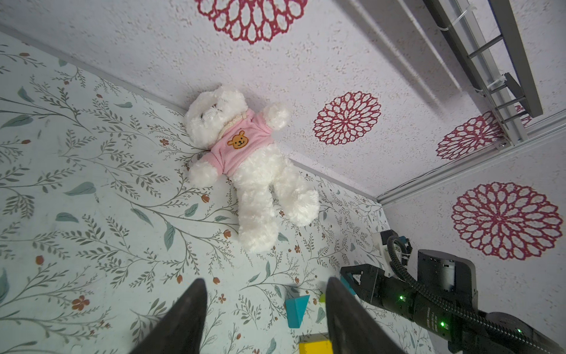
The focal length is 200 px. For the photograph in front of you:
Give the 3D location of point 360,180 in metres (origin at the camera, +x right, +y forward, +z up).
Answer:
(0.333, 0.724, -0.020)

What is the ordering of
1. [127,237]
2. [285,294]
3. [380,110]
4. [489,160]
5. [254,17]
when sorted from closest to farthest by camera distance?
1. [127,237]
2. [254,17]
3. [285,294]
4. [380,110]
5. [489,160]

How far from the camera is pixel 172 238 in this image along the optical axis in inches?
12.05

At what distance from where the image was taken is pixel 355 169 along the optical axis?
26.39 inches

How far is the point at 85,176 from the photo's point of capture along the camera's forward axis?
0.278 meters

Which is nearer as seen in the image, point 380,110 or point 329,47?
point 329,47

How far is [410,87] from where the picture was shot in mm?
443

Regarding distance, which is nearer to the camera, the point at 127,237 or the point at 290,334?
the point at 127,237

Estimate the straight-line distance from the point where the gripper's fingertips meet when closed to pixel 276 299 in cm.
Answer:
30.7

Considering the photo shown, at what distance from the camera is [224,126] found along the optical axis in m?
0.361

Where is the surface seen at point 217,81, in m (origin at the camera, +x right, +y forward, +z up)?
(-0.109, 0.414, 0.184)

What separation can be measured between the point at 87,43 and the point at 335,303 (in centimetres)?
51.4

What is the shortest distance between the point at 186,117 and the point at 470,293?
53.3cm

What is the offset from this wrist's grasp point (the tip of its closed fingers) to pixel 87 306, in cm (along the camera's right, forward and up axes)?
(-20.7, 12.9, -9.0)

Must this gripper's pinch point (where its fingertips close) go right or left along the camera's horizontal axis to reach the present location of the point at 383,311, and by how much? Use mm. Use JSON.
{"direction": "right", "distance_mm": 41}

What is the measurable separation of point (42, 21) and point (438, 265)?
29.12 inches

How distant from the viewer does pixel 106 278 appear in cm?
24.4

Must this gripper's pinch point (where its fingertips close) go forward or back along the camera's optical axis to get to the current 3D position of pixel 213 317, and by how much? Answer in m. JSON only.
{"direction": "forward", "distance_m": 0.195}

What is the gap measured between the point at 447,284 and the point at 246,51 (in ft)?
1.625

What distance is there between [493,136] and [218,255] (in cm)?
80.0

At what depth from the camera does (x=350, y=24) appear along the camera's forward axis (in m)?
0.346

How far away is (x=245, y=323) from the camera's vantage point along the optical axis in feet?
1.019

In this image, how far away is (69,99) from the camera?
0.311 metres

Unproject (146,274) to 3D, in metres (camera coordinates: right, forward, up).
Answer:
(-0.166, 0.268, -0.126)

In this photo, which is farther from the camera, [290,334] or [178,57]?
[178,57]

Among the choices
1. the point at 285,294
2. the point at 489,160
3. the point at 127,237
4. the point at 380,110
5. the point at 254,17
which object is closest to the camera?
the point at 127,237

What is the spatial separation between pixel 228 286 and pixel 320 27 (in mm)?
441
